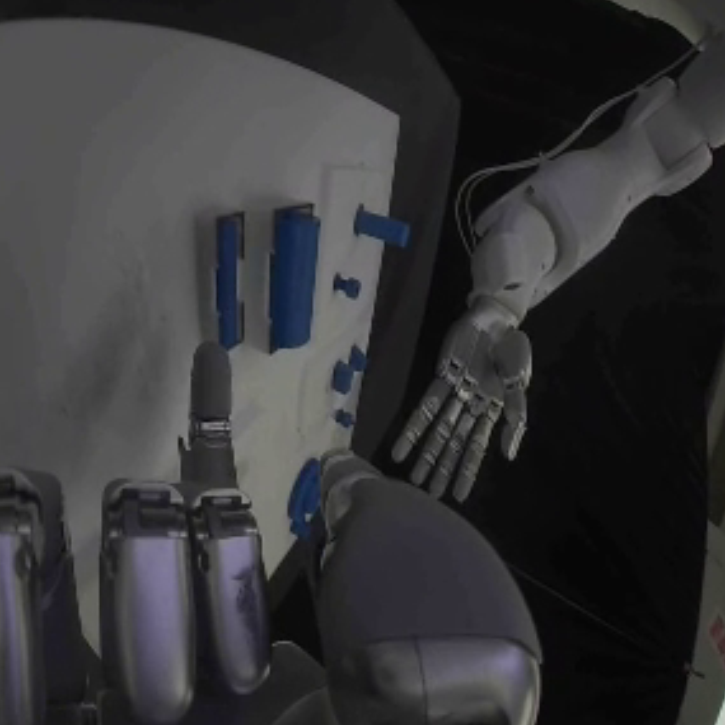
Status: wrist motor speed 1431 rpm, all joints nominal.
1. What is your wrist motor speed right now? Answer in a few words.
1431 rpm
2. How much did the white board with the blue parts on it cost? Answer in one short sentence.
I can't tell the price of the board from a photo.
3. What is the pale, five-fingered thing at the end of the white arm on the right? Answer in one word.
Hand
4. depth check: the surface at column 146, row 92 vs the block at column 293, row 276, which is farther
block at column 293, row 276
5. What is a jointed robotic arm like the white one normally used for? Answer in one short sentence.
It is normally used for reaching to and handling objects.
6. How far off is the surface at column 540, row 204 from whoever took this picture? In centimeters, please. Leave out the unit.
41.8
